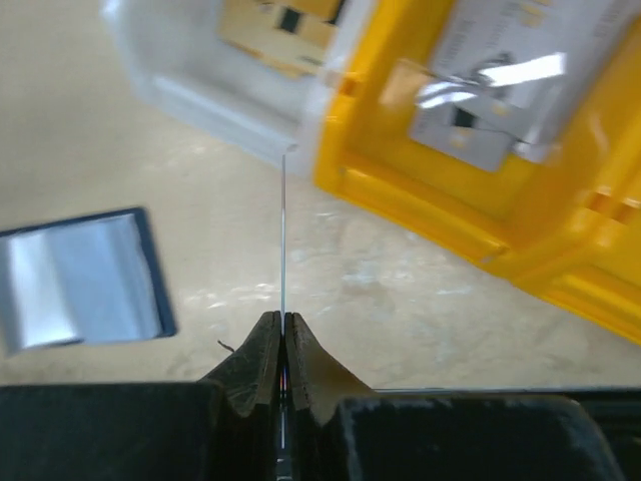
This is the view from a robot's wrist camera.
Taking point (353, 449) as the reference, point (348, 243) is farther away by 25.9 centimetres.
